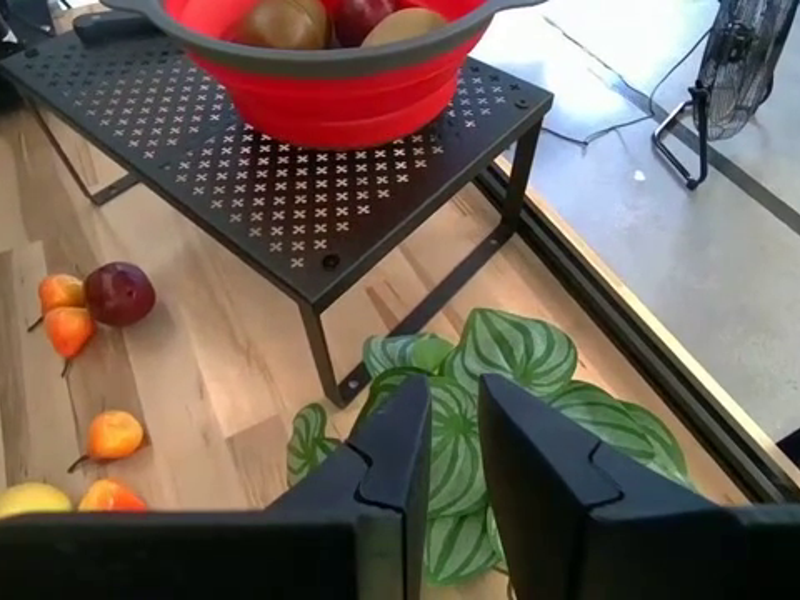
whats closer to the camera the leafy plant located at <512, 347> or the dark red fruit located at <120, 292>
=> the leafy plant
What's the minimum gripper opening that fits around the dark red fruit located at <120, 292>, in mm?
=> around 45 mm
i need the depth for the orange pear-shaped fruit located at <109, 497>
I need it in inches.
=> around 12.1 in
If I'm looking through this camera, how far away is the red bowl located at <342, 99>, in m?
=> around 0.257 m
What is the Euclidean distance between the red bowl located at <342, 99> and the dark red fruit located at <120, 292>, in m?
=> around 0.233 m
